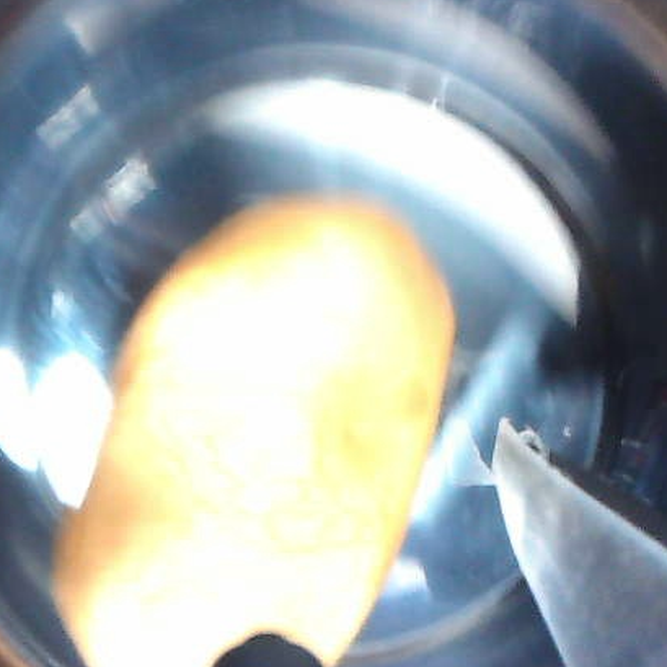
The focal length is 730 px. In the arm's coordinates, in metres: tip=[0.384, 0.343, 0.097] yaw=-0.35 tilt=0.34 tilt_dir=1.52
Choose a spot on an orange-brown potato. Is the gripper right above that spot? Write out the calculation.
Orange-brown potato: pixel (261, 446)
Going straight down, the gripper lands at: (256, 444)
Offset right in the picture ~ 0.003 m
Offset up in the picture ~ 0.006 m
Picture right, in the arm's axes = (cos(yaw), sin(yaw)) = (cos(-0.35), sin(-0.35)) = (0.939, -0.343)
Picture up, in the arm's axes = (-sin(yaw), cos(yaw)) = (0.343, 0.939)
Move = offset right * picture right + offset up * picture up = 0.003 * (0.939, -0.343) + 0.006 * (0.343, 0.939) = (0.005, 0.005) m
Target = tip + move = (0.384, 0.343) + (0.005, 0.005) = (0.389, 0.348) m
Length of the move = sqrt(0.005**2 + 0.005**2) = 0.007 m
Lined up (within 0.02 m)? 0.007 < 0.02, so yes
